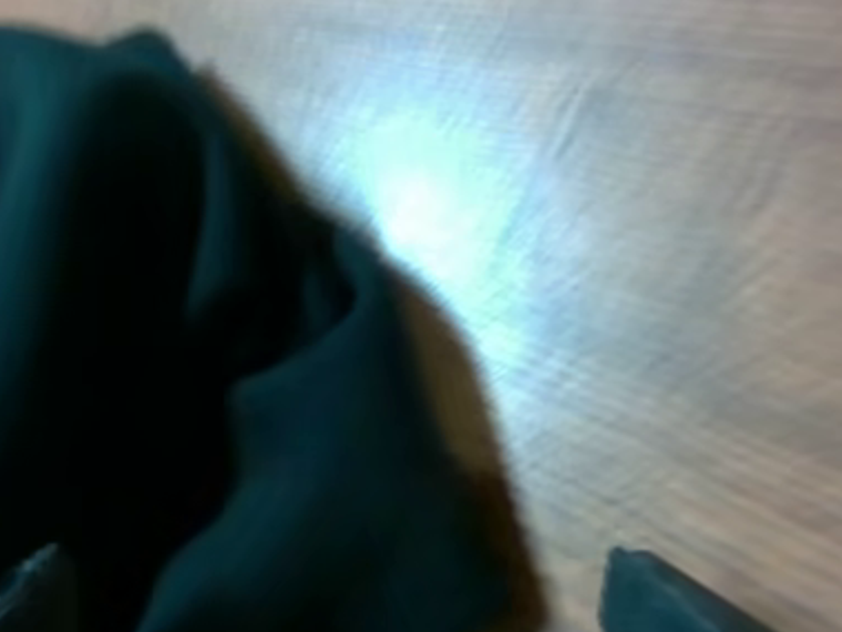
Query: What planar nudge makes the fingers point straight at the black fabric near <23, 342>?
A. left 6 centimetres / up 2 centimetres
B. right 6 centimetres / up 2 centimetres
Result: A.
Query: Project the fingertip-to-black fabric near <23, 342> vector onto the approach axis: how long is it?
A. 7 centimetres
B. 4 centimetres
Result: B.
